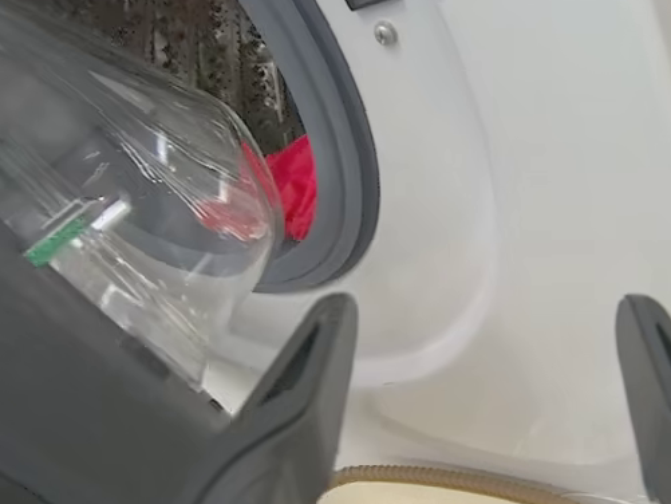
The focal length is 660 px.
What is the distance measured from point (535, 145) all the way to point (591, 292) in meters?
0.077

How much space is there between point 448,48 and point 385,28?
25 mm

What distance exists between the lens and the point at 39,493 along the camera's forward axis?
0.506ft

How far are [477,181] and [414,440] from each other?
0.262 metres

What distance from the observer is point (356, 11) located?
250 millimetres

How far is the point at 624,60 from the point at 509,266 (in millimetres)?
115

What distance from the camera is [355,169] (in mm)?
315

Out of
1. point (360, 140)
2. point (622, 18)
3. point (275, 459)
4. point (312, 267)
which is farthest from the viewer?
point (312, 267)

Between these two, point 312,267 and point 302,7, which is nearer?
point 302,7

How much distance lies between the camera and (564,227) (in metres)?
0.242

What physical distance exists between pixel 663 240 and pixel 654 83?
0.065 metres

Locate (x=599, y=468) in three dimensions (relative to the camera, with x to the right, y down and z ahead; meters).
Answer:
(0.157, 0.131, 0.372)

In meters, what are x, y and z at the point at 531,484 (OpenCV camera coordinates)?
(0.132, 0.160, 0.432)

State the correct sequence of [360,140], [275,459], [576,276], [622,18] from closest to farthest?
[275,459]
[622,18]
[576,276]
[360,140]

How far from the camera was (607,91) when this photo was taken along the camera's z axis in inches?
7.51

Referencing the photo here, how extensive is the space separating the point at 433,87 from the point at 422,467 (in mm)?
342

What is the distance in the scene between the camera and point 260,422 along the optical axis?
8.6 centimetres

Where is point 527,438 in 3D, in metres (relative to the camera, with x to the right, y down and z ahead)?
(0.116, 0.116, 0.389)

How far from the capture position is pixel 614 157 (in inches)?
8.12

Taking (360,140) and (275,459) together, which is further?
(360,140)

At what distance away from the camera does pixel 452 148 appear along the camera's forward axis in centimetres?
27.1

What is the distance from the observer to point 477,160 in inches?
10.45

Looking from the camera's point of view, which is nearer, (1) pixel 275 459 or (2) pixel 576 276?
(1) pixel 275 459
